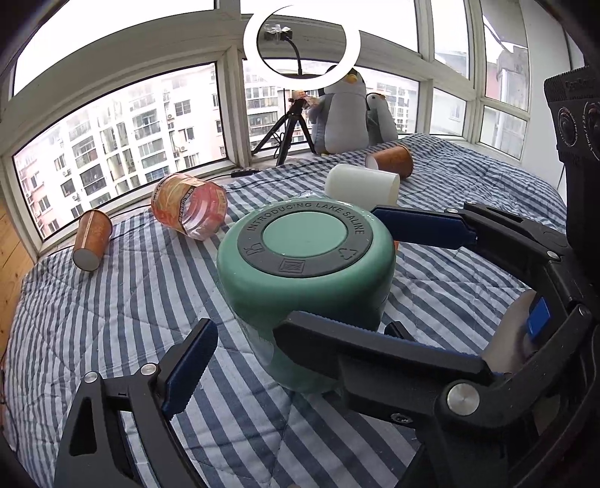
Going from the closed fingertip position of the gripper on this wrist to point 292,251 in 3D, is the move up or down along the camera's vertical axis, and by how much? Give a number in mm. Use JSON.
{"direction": "up", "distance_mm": 37}

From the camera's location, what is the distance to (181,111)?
17.71 inches

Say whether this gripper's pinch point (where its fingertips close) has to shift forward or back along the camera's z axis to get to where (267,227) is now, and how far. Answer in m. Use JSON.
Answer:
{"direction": "back", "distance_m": 0.031}

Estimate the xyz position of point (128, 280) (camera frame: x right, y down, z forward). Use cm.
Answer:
(-23.0, 3.2, 24.4)

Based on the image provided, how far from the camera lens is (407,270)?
9.51 inches

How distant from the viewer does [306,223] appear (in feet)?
0.324

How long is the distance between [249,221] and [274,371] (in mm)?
79

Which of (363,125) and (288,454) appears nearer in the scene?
(288,454)

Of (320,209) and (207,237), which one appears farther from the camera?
(207,237)

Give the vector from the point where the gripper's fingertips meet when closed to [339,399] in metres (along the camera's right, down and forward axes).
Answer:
(0.028, 0.069, 0.013)

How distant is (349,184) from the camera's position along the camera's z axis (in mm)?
301

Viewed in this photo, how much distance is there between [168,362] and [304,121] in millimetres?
616

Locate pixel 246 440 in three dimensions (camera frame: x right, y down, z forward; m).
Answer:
(-0.037, 0.127, 0.119)

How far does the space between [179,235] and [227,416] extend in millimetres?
269

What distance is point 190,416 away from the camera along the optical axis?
0.424ft

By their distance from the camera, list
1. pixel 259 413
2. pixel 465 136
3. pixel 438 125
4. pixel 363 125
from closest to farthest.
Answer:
pixel 259 413
pixel 363 125
pixel 438 125
pixel 465 136

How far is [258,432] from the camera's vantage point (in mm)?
124

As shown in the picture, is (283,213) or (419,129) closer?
(283,213)

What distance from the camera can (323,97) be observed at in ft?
1.817

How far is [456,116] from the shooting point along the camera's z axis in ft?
3.643

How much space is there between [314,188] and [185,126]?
0.396 meters

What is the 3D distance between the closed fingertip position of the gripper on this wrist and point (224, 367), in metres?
0.090

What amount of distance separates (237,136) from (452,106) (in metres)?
1.446

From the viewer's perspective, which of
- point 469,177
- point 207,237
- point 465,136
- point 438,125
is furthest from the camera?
point 465,136

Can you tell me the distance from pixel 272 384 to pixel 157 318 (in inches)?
5.51

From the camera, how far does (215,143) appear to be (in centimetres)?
55.4

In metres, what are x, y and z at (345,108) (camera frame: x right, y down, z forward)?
(0.127, -0.422, 0.553)
